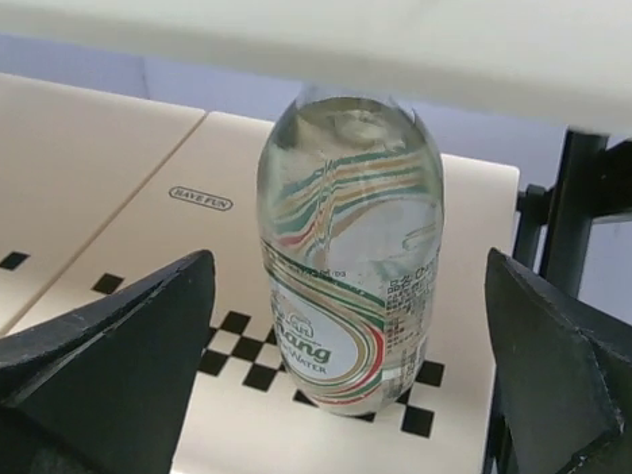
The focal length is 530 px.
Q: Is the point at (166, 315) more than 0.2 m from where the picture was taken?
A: no
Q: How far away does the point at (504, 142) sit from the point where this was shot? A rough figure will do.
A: approx. 0.45 m
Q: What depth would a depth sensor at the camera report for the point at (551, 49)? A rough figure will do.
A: approx. 0.05 m
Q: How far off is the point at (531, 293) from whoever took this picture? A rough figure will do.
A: approx. 0.10 m
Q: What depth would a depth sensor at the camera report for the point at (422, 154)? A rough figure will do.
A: approx. 0.16 m
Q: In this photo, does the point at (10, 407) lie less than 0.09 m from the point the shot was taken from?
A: yes
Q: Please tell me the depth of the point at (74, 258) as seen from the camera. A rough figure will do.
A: approx. 0.31 m
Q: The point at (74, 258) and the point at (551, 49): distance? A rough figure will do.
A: approx. 0.30 m
